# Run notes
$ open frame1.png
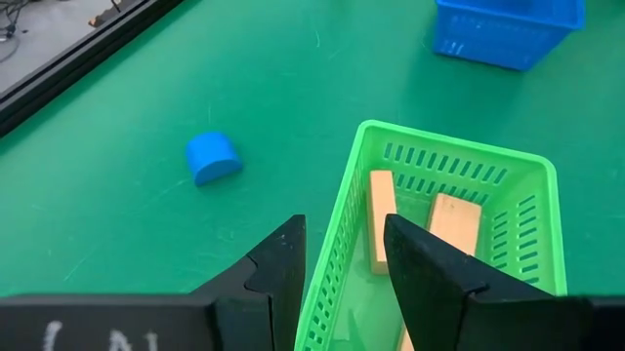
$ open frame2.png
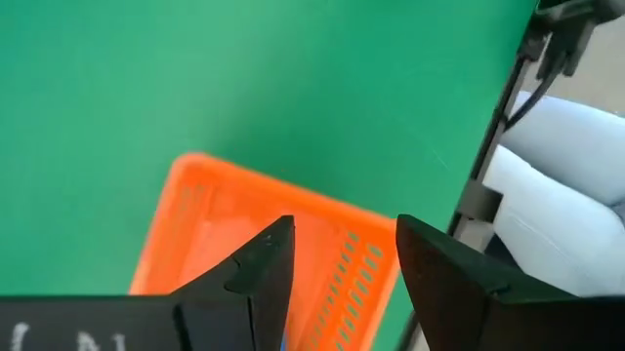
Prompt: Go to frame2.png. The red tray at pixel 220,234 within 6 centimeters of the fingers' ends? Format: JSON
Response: {"value": false}

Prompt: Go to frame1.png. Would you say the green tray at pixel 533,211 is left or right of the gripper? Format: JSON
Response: {"value": "right"}

